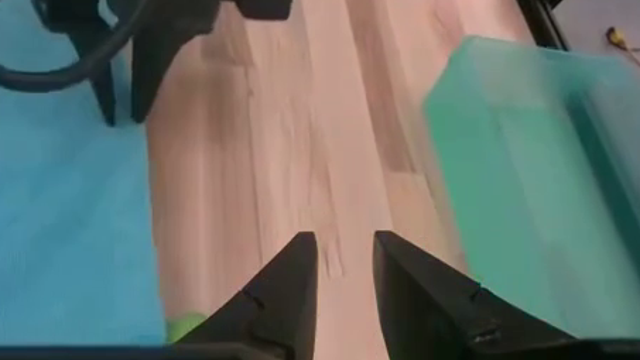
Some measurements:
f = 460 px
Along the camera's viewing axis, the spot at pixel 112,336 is 232mm out.
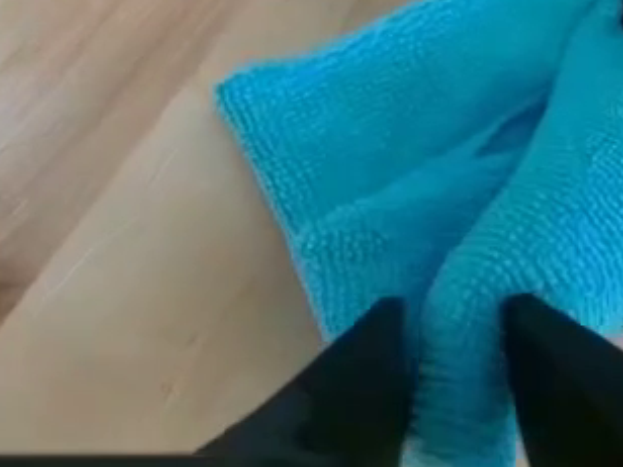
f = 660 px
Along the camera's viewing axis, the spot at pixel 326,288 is 131mm out.
